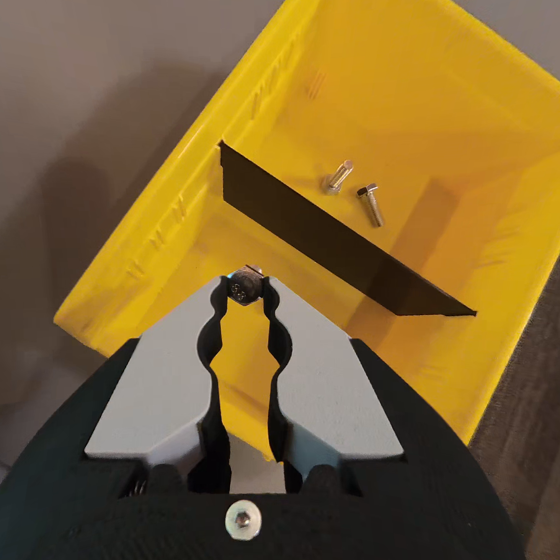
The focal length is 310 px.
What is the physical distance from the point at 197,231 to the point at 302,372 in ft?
0.631

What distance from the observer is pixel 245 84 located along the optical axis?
18.8 cm

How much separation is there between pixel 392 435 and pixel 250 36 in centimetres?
35.4

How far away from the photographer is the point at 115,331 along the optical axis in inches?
7.60

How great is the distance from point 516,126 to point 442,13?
9.4 cm

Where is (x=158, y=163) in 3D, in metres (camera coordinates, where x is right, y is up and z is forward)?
(-0.106, 0.099, 0.265)

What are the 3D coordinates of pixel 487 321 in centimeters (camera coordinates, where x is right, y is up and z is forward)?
(12.6, -2.7, 20.4)

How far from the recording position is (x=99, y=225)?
9.61 inches

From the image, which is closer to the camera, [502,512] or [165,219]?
[502,512]

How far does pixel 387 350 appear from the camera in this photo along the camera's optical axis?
0.265m

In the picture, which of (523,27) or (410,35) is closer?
(410,35)

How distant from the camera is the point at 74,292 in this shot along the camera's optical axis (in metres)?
0.137

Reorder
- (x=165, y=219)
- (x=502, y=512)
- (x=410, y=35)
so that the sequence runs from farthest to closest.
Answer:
(x=410, y=35) → (x=165, y=219) → (x=502, y=512)

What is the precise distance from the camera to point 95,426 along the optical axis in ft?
0.204

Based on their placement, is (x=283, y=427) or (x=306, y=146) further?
(x=306, y=146)

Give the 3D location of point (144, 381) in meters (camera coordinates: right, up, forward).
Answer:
(-0.036, -0.027, 0.075)

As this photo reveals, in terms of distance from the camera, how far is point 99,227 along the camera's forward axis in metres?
0.244

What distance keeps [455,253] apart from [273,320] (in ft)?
0.743

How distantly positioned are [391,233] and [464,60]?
12.3cm

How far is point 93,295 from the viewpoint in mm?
147

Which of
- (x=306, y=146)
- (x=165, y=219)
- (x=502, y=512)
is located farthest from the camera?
(x=306, y=146)

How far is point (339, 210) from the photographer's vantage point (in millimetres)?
290

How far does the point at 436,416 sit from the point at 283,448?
0.036 metres
